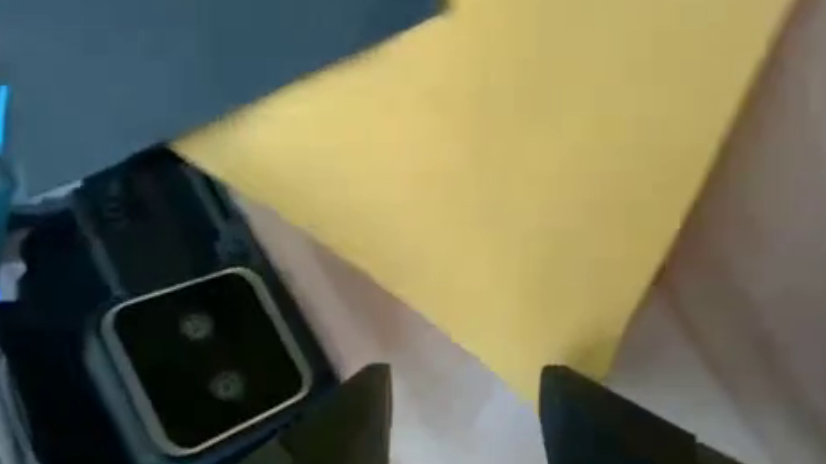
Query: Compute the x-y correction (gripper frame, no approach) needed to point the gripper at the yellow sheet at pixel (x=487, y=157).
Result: 2 mm to the right, then 40 mm up
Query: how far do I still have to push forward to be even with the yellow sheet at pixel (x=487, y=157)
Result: 21 mm
